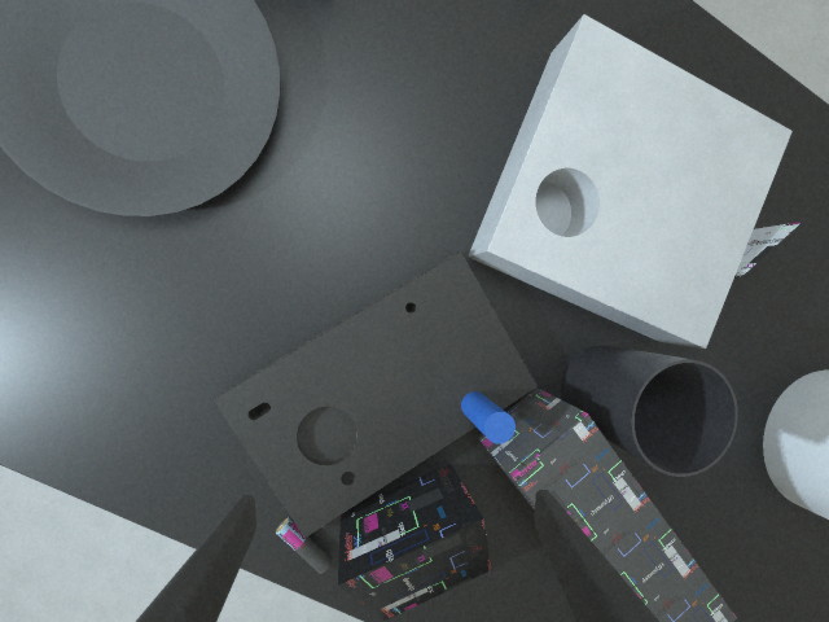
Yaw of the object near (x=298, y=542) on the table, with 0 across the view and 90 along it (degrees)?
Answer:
47
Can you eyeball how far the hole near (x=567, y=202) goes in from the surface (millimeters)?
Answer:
43
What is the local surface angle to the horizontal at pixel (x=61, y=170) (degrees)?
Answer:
23
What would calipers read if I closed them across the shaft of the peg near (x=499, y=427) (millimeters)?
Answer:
22
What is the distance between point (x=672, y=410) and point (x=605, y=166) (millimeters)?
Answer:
199
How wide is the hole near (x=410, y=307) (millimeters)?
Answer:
9
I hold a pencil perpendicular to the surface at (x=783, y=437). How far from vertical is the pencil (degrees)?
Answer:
90
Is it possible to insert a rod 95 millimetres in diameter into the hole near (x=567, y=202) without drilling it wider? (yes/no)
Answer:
no
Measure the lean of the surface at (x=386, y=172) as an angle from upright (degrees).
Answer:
90
